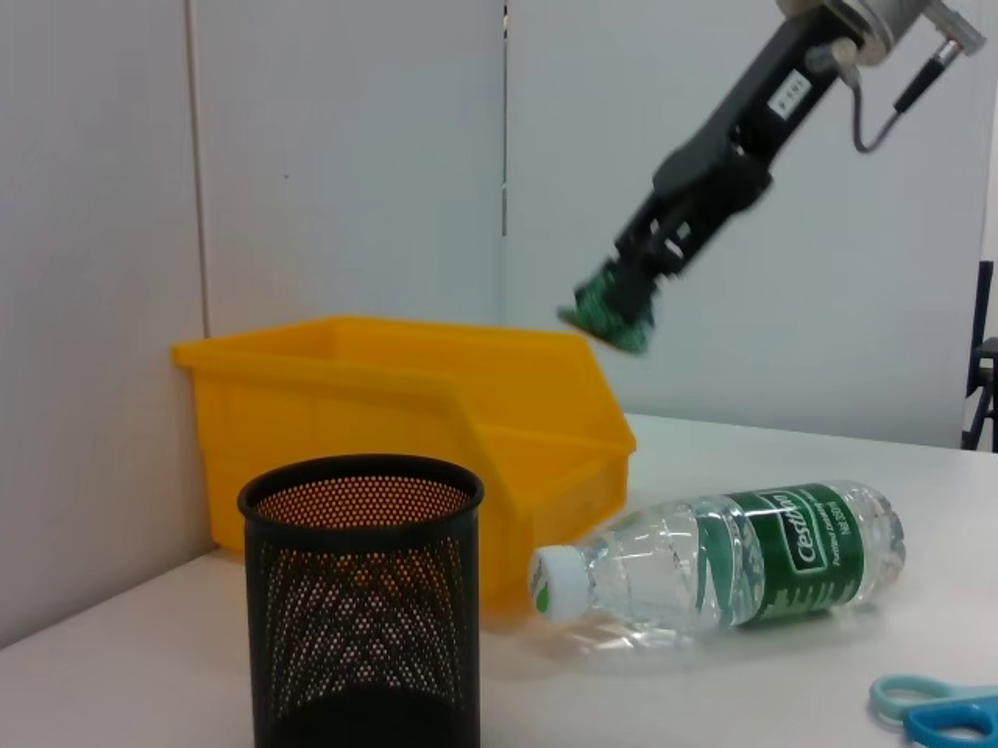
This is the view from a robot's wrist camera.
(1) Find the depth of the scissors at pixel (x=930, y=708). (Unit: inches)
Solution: 14
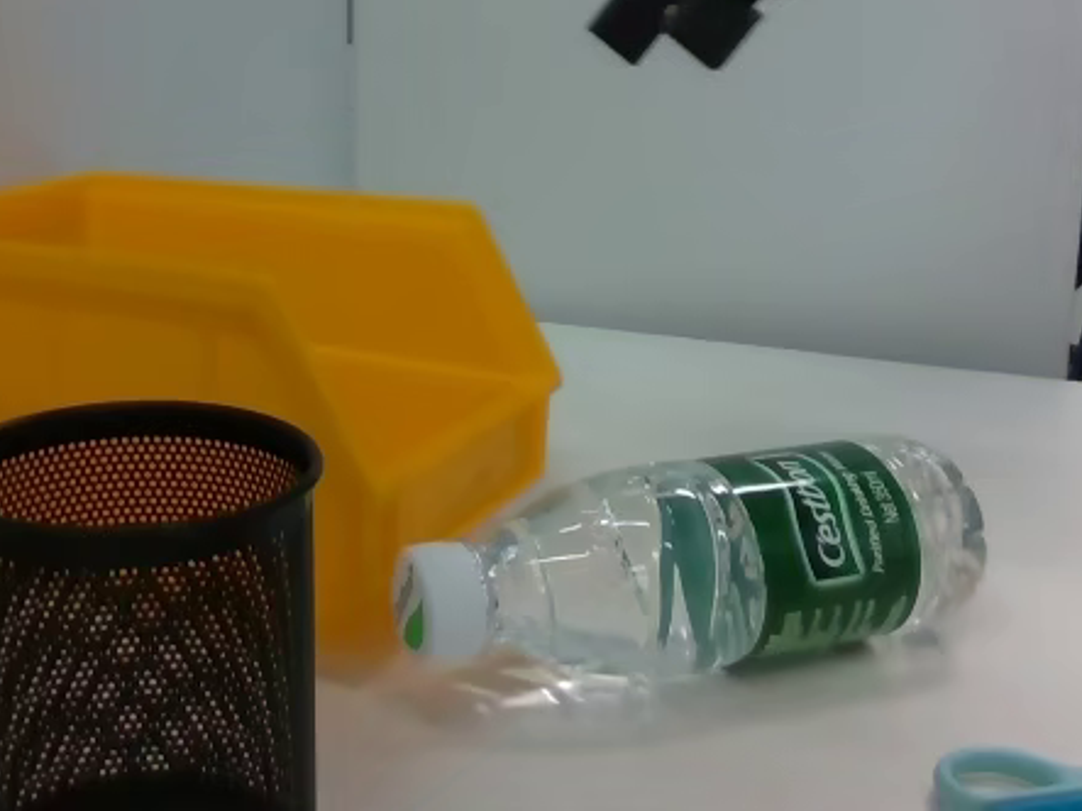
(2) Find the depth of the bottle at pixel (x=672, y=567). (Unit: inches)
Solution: 17
